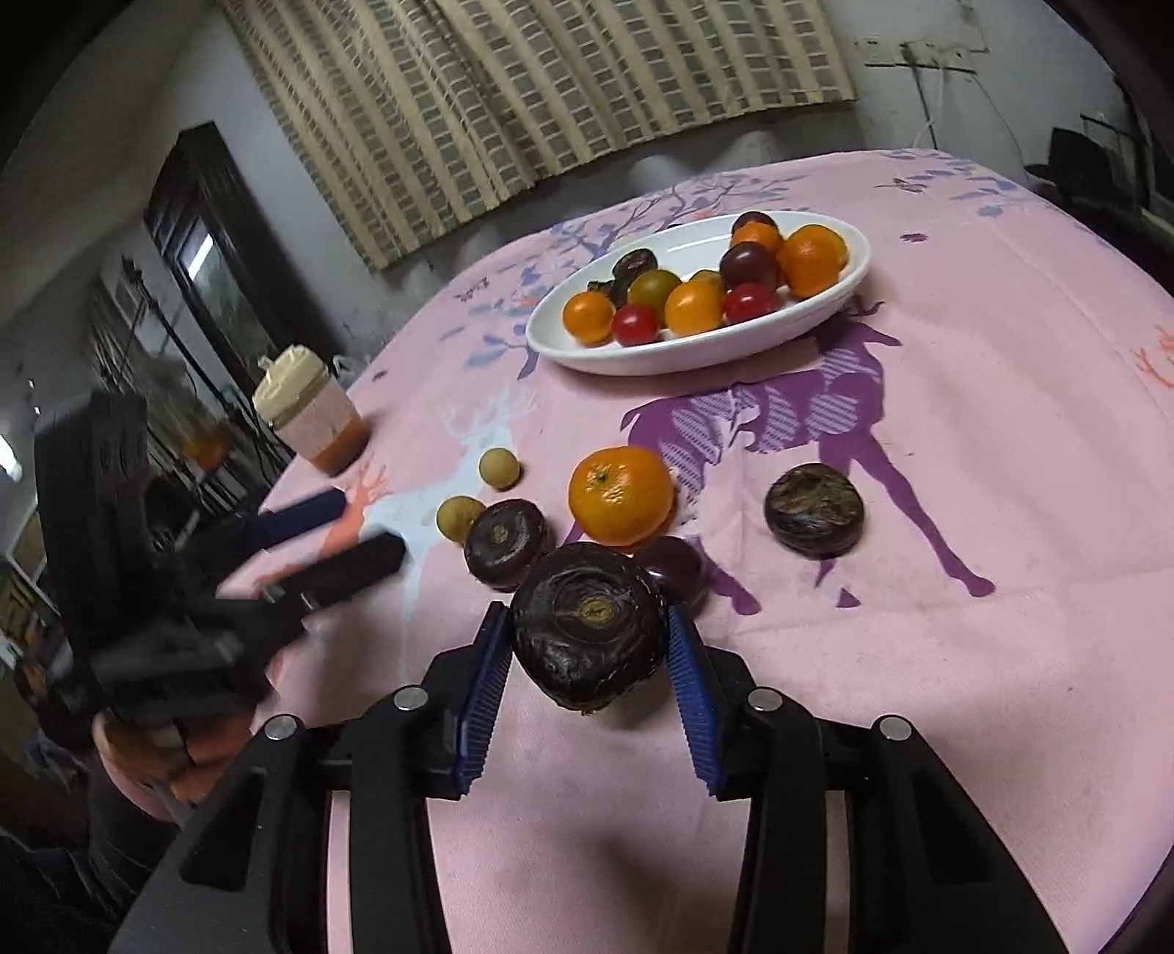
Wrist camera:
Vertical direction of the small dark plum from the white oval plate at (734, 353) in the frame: down
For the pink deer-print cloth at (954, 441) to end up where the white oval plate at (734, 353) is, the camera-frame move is 3.1 in to the left, 1.9 in up and 2.7 in forward.
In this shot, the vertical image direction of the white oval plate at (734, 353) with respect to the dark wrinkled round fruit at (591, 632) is up.
